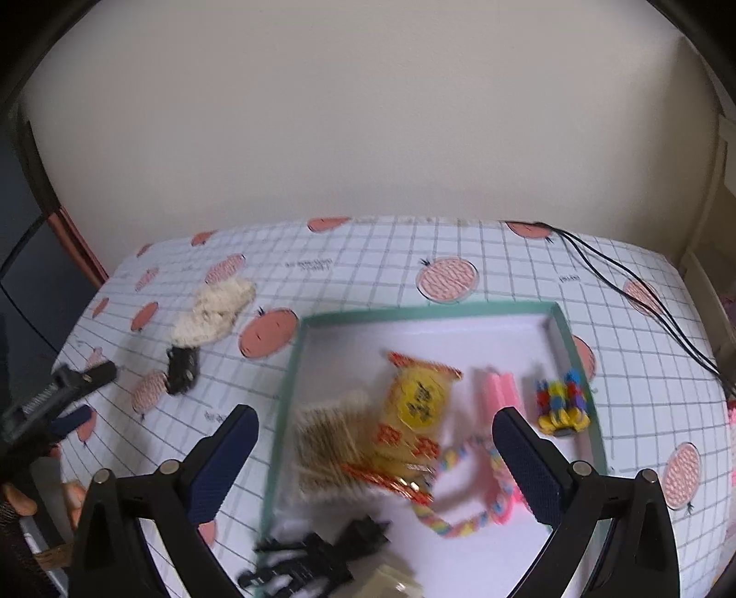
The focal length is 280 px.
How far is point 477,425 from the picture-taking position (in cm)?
18.9

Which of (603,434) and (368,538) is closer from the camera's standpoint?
(368,538)

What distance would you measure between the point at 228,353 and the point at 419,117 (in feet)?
1.23

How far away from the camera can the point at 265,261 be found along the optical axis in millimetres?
373

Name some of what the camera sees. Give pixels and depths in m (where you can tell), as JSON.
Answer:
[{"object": "yellow toy car", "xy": [561, 405], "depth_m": 0.150}, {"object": "braided cord", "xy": [465, 515]}, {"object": "whole box", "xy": [295, 368], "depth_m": 0.224}, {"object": "tablecloth", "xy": [644, 368]}]

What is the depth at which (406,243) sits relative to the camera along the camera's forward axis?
338 mm

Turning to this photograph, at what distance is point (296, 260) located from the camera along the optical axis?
35.8 cm

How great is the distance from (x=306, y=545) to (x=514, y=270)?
315mm

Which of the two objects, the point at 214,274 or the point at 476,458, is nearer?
the point at 476,458

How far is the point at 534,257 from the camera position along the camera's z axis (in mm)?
288

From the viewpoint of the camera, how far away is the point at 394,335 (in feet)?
0.82

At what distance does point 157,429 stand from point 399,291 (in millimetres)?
310

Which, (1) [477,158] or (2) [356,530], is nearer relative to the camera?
(2) [356,530]

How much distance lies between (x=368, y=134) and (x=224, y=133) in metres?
0.26

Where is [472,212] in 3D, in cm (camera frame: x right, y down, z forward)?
(14.6, -16.6, 37.8)

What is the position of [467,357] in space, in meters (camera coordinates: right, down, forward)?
(0.078, 0.027, 0.225)

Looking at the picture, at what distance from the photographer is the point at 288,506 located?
0.16 meters

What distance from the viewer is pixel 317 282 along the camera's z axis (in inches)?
12.65
